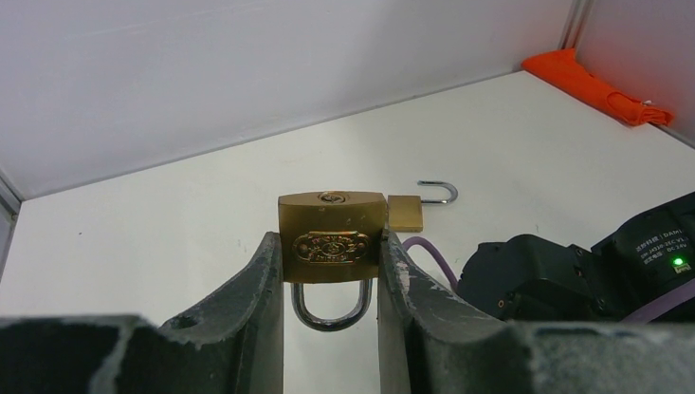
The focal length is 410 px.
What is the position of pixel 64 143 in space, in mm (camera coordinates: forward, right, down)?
(671, -474, -89)

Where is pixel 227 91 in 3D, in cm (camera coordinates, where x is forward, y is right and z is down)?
(72.5, -21.6, -18.8)

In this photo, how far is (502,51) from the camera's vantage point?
916 mm

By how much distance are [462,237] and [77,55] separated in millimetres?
629

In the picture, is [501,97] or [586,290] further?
[501,97]

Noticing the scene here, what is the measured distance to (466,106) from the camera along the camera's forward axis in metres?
0.835

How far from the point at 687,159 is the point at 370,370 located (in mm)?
870

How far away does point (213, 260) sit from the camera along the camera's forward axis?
1.888 ft

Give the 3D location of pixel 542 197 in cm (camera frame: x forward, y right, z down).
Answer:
(64.3, 30.4, 0.0)

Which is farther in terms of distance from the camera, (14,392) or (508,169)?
(508,169)

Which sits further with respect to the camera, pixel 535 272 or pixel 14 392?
pixel 535 272

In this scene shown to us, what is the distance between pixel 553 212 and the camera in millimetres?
618

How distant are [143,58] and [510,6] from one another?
28.28 inches

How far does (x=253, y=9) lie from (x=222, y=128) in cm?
22.3

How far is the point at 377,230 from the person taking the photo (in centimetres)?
13.9

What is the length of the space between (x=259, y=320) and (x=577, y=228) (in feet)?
2.053

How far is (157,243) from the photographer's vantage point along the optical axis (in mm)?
603

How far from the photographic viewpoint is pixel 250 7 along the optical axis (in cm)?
65.2

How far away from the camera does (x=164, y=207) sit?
25.94 inches

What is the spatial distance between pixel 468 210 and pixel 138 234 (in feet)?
1.652

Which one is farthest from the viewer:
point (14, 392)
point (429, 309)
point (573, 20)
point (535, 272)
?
point (573, 20)

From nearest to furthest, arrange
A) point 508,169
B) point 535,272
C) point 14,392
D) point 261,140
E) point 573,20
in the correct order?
point 14,392, point 535,272, point 508,169, point 261,140, point 573,20

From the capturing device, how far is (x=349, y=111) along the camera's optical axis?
2.805ft
